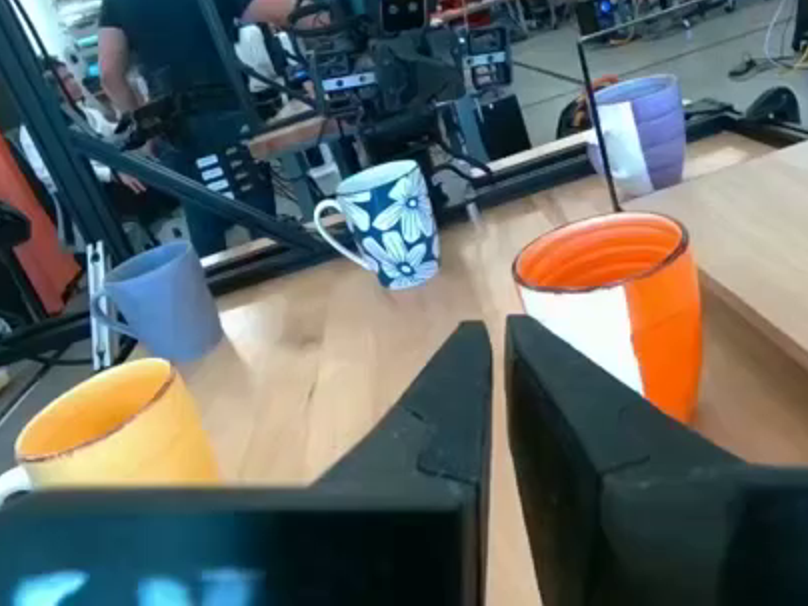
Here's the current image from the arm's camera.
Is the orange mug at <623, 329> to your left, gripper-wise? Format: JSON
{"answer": false}
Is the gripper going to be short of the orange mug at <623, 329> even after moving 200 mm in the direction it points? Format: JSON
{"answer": false}
